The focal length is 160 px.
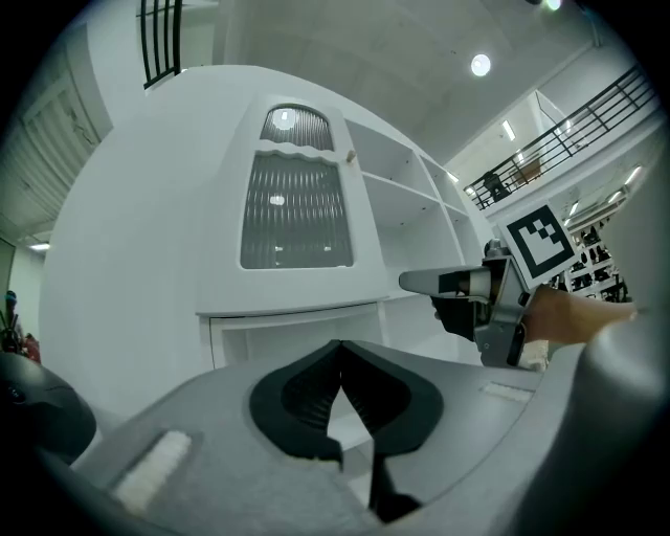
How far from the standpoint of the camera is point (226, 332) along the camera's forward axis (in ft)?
0.626

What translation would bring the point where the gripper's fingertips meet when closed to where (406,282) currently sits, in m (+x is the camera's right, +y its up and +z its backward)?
(0.079, 0.033, -0.075)

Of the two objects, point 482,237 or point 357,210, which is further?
point 482,237

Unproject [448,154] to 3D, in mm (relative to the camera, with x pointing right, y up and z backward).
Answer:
(3687, 3668, -3884)

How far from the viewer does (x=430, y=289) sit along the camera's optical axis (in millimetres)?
158

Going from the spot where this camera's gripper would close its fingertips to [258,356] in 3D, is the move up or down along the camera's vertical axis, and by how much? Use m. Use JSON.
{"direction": "down", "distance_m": 0.185}

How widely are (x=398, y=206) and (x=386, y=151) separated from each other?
1.026ft

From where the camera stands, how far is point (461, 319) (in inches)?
6.79

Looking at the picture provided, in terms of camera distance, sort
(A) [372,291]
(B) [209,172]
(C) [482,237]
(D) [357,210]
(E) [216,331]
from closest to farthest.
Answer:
1. (E) [216,331]
2. (A) [372,291]
3. (D) [357,210]
4. (B) [209,172]
5. (C) [482,237]

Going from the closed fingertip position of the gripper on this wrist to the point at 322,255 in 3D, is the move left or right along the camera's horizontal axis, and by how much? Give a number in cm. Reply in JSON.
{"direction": "left", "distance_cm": 2.9}

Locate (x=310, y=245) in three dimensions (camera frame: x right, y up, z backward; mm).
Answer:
(-40, 32, -243)

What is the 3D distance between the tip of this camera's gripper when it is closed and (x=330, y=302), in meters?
0.115

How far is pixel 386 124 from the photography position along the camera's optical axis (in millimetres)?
1224

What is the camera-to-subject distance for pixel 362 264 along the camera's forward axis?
0.856ft

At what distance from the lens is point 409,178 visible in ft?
2.081

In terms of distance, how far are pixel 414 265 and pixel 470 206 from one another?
1677 millimetres

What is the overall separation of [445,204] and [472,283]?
0.569 meters

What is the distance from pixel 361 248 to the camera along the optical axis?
10.58 inches

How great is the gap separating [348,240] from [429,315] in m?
0.640

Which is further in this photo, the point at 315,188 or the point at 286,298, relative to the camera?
the point at 315,188

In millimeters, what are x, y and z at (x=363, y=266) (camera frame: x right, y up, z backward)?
(46, -1, -260)

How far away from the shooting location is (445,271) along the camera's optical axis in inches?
5.75

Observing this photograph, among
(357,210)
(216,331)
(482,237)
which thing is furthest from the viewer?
(482,237)

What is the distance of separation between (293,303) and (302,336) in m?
0.269

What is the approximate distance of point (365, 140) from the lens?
1.802 feet

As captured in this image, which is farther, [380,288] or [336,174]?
[336,174]
